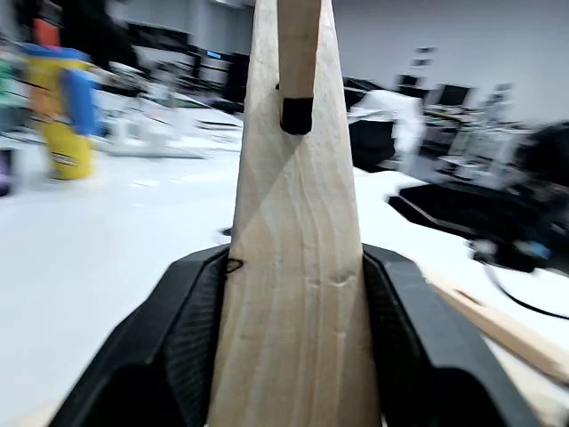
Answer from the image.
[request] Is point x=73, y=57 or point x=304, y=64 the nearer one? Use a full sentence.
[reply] Comparing point x=73, y=57 with point x=304, y=64, the nearer to the camera is point x=304, y=64.
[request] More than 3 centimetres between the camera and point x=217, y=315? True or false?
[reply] True.
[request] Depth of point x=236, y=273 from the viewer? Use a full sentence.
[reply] The distance between the camera and point x=236, y=273 comes out to 7.9 centimetres.
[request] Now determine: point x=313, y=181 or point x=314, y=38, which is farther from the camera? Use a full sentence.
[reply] Looking at point x=313, y=181 and point x=314, y=38, the one further back is point x=313, y=181.
